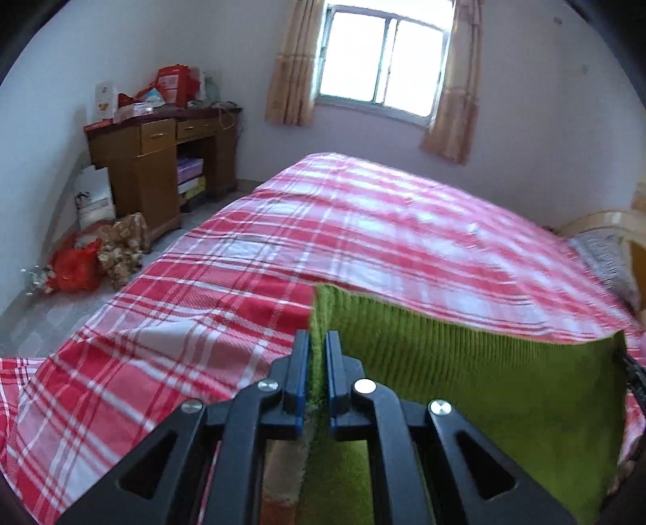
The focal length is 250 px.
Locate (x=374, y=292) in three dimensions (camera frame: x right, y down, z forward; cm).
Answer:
(6.9, 2.1, 28.4)

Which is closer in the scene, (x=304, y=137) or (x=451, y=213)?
(x=451, y=213)

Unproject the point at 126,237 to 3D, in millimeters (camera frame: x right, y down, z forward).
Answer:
(-986, -195, 1008)

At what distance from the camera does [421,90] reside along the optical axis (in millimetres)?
1449

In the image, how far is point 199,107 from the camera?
1.329 metres

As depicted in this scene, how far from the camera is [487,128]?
1.362 m

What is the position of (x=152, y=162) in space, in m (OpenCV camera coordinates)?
(-0.894, -0.613, 1.036)

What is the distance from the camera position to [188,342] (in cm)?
18.1

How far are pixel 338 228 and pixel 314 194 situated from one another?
0.592ft

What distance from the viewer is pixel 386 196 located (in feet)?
2.129

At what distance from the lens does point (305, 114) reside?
1614 millimetres

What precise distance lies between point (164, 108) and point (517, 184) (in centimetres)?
270.2

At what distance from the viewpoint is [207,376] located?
0.165 meters

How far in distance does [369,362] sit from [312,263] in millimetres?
179

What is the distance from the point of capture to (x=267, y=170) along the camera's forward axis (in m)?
2.013

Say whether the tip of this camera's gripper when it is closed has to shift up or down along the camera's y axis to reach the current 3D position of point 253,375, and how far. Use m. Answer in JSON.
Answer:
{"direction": "down", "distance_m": 0.042}

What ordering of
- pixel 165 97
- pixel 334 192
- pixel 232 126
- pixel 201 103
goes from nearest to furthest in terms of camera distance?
pixel 334 192 < pixel 165 97 < pixel 201 103 < pixel 232 126

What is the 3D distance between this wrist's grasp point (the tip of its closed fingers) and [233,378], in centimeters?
8.5

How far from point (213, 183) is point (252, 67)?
1.091 m

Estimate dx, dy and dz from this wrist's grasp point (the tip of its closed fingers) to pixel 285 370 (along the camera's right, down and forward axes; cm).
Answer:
(-1.1, 0.2, -4.1)

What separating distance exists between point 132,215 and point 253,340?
1.316m

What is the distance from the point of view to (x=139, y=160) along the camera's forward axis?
938mm

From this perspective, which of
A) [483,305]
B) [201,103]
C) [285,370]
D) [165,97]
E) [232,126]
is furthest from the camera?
[232,126]

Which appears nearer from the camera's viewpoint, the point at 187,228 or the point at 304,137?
the point at 187,228

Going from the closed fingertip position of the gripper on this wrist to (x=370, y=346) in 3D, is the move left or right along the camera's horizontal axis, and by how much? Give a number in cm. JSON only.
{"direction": "right", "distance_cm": 3.7}

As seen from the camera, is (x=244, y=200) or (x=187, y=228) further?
(x=187, y=228)

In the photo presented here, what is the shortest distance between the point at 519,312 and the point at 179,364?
0.474 meters
